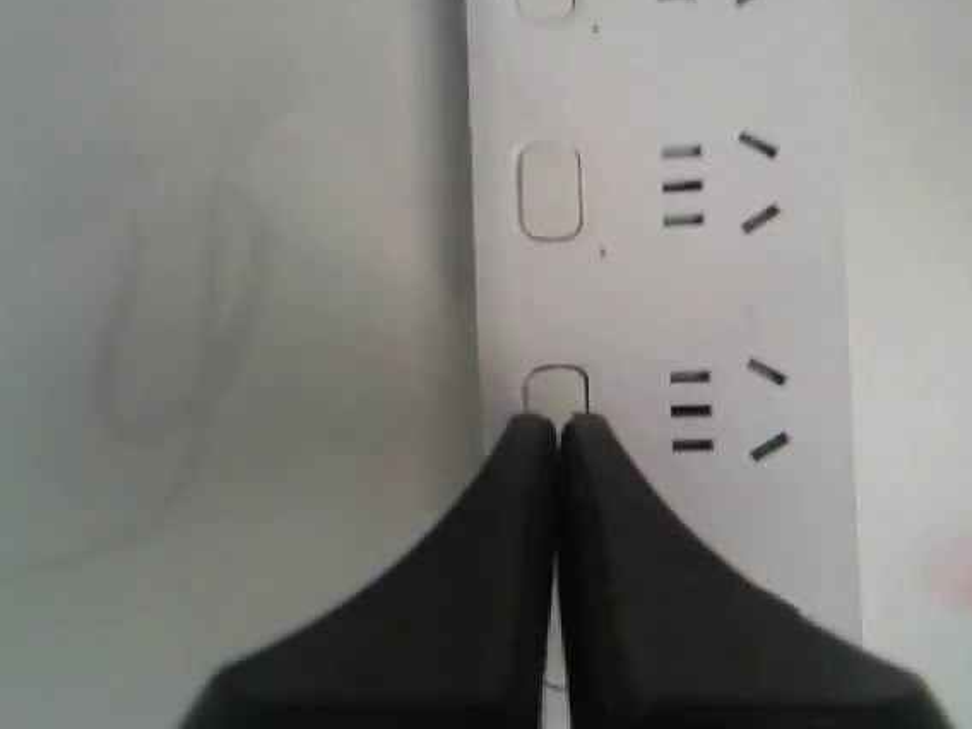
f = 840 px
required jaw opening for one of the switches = 1.2 cm.
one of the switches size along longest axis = 1.8 cm.
